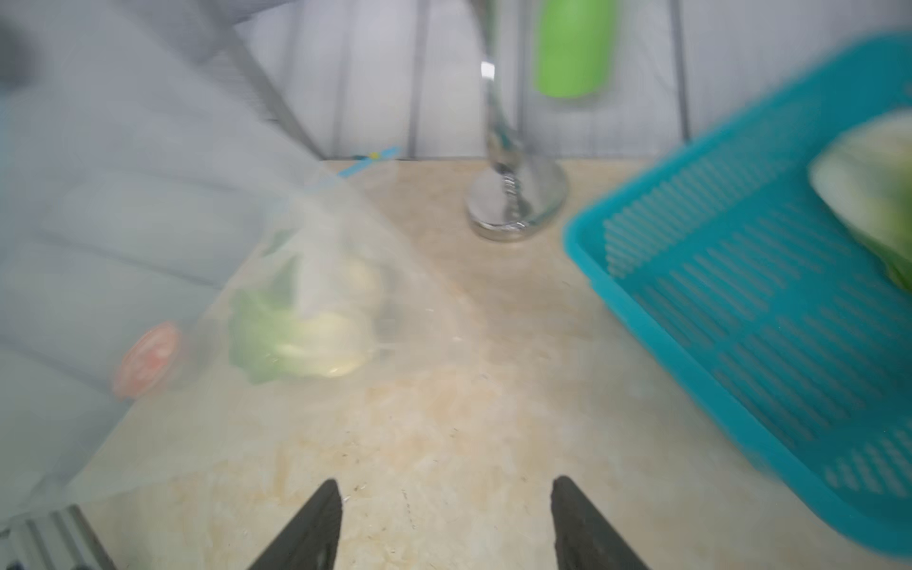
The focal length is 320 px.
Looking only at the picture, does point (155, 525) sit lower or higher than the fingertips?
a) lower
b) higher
a) lower
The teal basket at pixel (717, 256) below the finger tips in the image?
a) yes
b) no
b) no
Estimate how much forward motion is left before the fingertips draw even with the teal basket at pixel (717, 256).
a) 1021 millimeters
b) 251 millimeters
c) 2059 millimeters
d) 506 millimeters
b) 251 millimeters
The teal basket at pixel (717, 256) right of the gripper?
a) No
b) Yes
b) Yes
